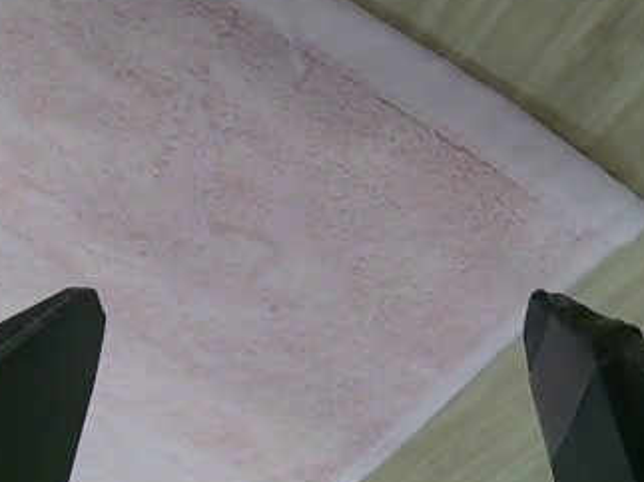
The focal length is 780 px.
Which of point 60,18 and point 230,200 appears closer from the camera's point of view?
point 60,18

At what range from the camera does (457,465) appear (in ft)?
0.88

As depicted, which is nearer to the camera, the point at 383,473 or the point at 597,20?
the point at 597,20

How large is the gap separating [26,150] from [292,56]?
87 mm

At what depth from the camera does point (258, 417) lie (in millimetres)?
277

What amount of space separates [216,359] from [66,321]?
0.438 feet

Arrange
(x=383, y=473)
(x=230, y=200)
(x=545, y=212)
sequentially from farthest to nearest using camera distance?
(x=383, y=473) > (x=230, y=200) > (x=545, y=212)

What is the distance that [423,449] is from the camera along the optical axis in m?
0.27

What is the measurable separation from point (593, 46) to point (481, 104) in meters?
0.03

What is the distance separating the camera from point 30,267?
25.2cm

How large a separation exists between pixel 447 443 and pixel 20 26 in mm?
182

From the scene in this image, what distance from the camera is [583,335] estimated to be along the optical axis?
11.9cm

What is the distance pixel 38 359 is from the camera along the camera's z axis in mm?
119

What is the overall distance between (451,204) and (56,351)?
0.352ft

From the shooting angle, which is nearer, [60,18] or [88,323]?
[88,323]

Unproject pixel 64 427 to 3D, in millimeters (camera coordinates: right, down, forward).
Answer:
(-43, 31, 131)

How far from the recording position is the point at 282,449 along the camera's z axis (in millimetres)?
287

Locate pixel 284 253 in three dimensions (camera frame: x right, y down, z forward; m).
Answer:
(-0.011, 0.003, 0.222)

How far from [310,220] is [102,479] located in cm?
18.3

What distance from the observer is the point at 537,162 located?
184 mm

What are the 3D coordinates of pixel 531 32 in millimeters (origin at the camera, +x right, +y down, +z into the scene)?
(44, -44, 164)

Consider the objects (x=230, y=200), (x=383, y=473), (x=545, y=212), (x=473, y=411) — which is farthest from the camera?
(x=383, y=473)

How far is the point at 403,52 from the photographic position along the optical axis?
0.17m
